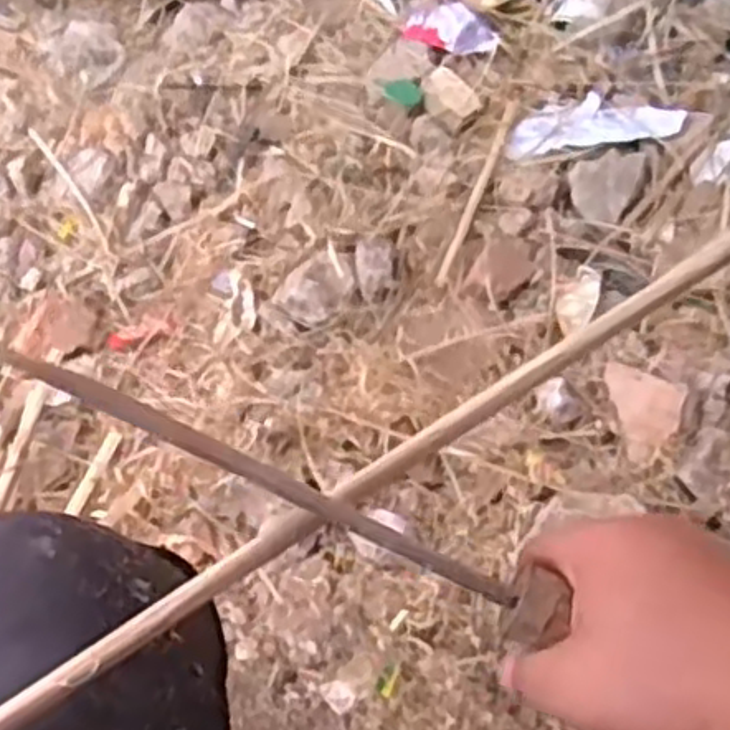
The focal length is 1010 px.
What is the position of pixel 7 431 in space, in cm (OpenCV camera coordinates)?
(-32.9, 6.2, 92.8)

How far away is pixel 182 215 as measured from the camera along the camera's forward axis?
107.1 centimetres

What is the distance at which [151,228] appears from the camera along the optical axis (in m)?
1.068

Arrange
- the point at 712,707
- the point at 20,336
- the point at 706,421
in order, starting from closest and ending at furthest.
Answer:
the point at 712,707 → the point at 706,421 → the point at 20,336

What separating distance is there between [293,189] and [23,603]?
0.716 m

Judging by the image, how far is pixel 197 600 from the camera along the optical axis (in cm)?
39.6

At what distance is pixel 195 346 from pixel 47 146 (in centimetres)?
34.1

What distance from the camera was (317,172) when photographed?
42.87 inches

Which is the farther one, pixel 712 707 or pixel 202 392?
pixel 202 392

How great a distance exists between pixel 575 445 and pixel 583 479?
0.115 feet

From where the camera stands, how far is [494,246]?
1003mm

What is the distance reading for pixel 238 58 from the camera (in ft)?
3.960

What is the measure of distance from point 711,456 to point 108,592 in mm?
563

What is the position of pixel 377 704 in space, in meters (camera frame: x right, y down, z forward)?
(0.010, 0.264, 0.781)

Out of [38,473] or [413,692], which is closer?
[413,692]

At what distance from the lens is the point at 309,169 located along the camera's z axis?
3.585 feet

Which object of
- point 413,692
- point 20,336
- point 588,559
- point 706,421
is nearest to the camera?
point 588,559

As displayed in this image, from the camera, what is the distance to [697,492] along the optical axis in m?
0.820

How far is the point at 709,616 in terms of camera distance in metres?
0.341

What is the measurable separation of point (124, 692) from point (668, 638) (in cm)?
21.7

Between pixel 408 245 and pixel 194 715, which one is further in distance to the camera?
pixel 408 245

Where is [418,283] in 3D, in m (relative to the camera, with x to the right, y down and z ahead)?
(0.052, -0.079, 0.983)

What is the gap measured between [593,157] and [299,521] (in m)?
0.733
